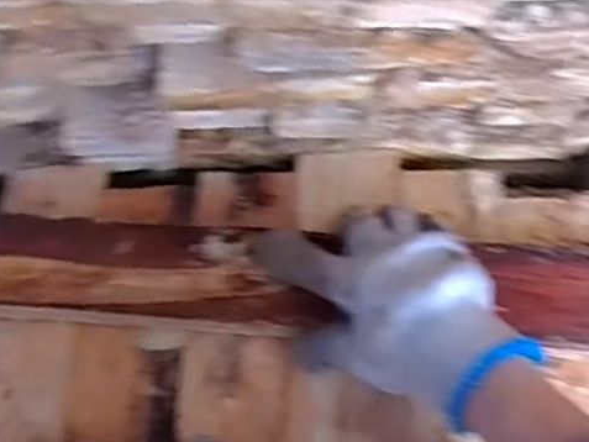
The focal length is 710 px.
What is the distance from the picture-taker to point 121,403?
0.45 m

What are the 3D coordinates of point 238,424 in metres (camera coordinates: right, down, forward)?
(-0.035, 0.128, 0.435)

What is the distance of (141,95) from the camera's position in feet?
1.70

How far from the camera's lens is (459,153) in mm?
528

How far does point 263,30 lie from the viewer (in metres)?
0.43

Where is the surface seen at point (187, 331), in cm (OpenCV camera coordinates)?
(-7.0, 7.4, 46.7)

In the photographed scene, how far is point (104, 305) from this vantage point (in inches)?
18.84

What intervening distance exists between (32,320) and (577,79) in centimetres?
39.1

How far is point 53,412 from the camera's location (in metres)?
0.46

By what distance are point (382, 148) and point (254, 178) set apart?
0.10m

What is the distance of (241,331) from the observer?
18.05 inches

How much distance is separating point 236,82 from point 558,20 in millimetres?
198

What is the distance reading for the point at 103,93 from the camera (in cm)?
52.3

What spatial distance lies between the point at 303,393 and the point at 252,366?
0.04 meters

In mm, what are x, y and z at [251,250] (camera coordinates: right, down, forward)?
(-28, 21, 475)

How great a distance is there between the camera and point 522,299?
16.85 inches
